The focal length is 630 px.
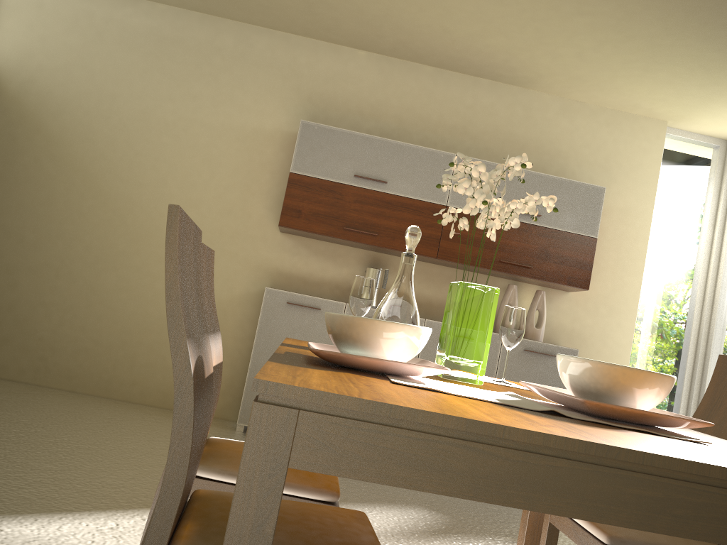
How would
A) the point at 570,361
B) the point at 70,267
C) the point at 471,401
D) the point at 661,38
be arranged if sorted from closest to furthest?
the point at 471,401 → the point at 570,361 → the point at 661,38 → the point at 70,267

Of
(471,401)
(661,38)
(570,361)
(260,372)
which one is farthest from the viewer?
(661,38)

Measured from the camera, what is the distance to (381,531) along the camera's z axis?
280cm

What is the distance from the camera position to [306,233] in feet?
15.0

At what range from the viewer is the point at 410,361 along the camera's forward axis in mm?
1478

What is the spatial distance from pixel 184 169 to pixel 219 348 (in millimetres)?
3204

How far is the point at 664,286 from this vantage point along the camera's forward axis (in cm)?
517

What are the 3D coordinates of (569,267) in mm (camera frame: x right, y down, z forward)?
(1510, -39, 4627)

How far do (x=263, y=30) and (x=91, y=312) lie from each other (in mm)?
2504

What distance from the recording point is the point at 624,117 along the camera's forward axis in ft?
16.8

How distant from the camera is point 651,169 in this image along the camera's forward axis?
16.7 feet

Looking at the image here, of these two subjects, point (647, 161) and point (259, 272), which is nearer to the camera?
point (259, 272)

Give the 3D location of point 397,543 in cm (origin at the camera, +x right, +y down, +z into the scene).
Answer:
(15, 116, 269)

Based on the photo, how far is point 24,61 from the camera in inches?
185

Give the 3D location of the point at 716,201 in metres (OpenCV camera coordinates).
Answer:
(2.94, -0.59, 5.24)

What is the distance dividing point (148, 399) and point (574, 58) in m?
3.91

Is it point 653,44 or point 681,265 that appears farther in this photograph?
point 681,265

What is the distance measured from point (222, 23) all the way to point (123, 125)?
1.10m

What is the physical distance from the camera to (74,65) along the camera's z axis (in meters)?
4.73

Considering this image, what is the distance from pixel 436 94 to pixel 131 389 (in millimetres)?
3231

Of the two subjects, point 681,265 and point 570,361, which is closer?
point 570,361

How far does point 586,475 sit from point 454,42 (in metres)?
4.18

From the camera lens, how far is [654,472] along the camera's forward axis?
0.84 metres
